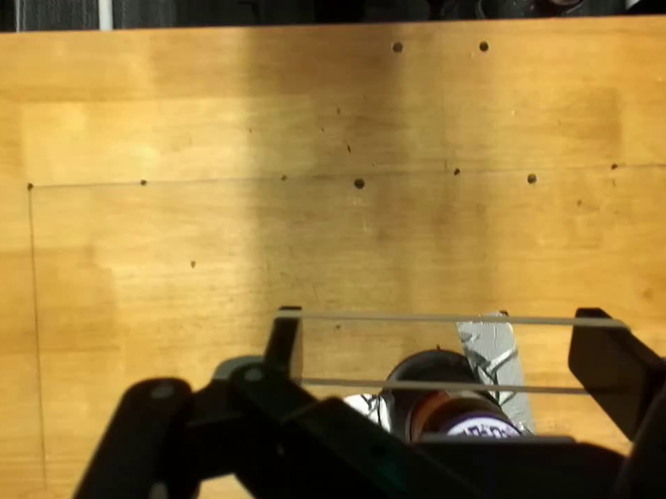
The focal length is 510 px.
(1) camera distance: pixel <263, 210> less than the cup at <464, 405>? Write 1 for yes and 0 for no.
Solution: 0
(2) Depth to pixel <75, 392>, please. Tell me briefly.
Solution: Somewhere near 46.7 centimetres.
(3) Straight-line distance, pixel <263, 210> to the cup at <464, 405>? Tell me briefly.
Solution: Estimated: 24.2 centimetres.
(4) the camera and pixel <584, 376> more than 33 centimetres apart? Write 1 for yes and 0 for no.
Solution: 0
